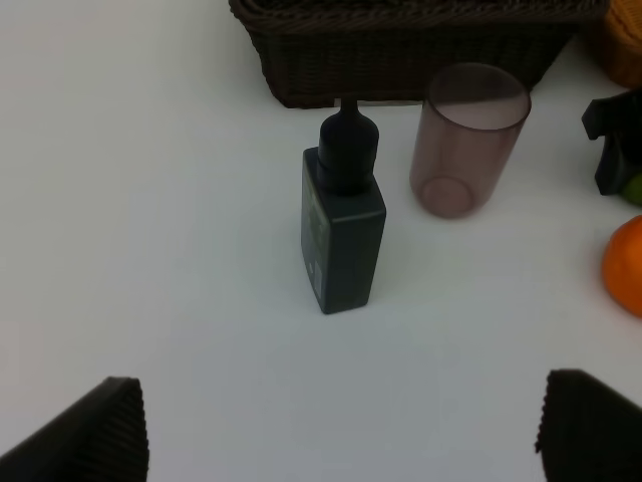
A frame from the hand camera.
In the real world, how wide is the cup? I need it in cm. No need to be exact. Format: JSON
Answer:
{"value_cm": 7}
How far back from the lens is the pump bottle? I need it in cm. No need to be exact. Format: JSON
Answer:
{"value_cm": 34}
When you look at this photo, can you tell me which of the two, the cup or the brown basket, is positioned farther away from the camera that took it? Format: JSON
Answer:
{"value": "brown basket"}
The cup seen at (466, 141) is how far from the pump bottle seen at (343, 231)? I need it in cm. No need to be exact. Format: JSON
Answer:
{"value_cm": 11}
Please tell me how long the cup is. I need it in cm. No need to be exact. Format: JSON
Answer:
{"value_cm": 11}
